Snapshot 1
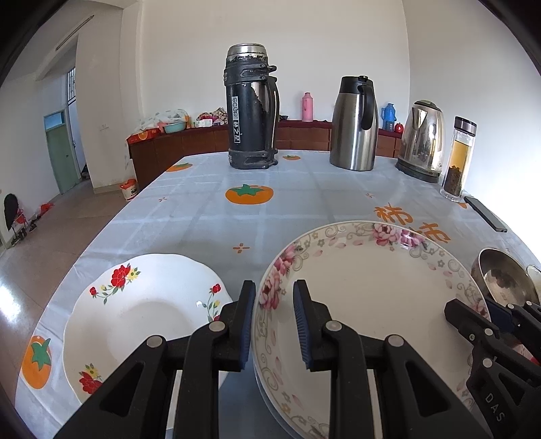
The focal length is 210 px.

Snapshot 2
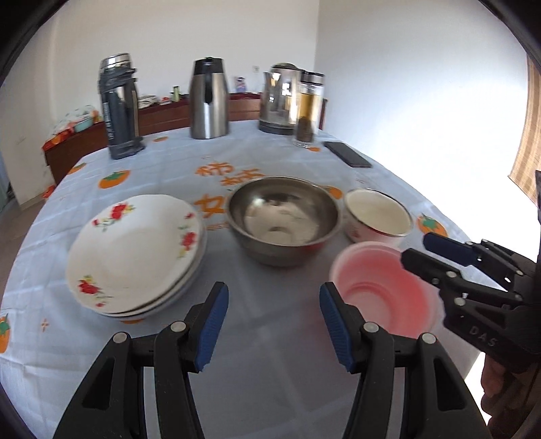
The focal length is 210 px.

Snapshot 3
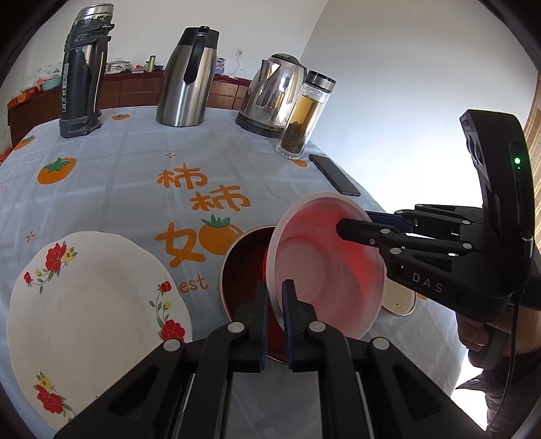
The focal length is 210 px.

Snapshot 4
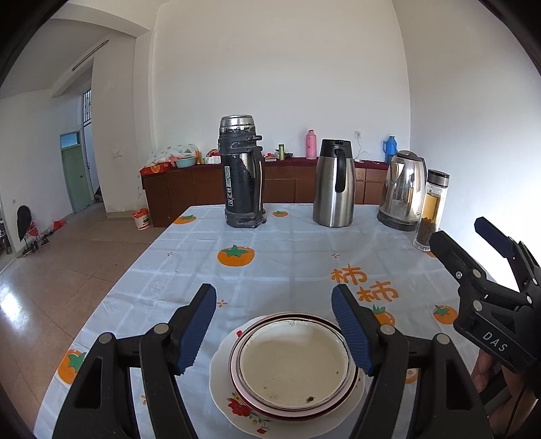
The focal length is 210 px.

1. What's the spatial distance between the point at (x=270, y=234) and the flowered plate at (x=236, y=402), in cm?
Around 45cm.
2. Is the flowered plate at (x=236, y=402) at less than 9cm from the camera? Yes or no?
No.
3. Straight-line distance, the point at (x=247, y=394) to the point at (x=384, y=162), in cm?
Around 285cm.
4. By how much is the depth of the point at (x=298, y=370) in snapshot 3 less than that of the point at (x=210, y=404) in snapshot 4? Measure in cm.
12cm.
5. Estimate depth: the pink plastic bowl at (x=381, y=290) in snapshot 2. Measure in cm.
Around 21cm.
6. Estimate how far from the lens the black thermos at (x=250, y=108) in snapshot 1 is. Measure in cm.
Around 42cm.
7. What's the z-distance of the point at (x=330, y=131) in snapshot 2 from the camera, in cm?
Around 228cm.
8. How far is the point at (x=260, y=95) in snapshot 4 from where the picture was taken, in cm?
Around 217cm.
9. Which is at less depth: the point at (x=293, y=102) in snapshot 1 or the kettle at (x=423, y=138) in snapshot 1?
The kettle at (x=423, y=138) in snapshot 1.
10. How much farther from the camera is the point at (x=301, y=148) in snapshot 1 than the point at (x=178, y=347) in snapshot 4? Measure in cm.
200cm.
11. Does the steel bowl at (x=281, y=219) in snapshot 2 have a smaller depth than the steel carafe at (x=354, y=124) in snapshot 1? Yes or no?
Yes.
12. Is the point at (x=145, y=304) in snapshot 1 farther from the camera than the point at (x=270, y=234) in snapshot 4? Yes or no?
No.
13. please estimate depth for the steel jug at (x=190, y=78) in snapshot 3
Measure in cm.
Around 32cm.
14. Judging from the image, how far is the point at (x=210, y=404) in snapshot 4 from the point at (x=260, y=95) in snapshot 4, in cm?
Around 276cm.
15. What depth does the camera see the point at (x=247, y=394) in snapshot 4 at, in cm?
Around 13cm.
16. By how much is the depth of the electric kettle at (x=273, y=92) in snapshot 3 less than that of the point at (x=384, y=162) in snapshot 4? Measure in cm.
187cm.
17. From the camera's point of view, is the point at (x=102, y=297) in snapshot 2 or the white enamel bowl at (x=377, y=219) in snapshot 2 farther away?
The white enamel bowl at (x=377, y=219) in snapshot 2.
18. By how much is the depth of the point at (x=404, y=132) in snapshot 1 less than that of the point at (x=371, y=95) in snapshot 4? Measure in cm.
150cm.
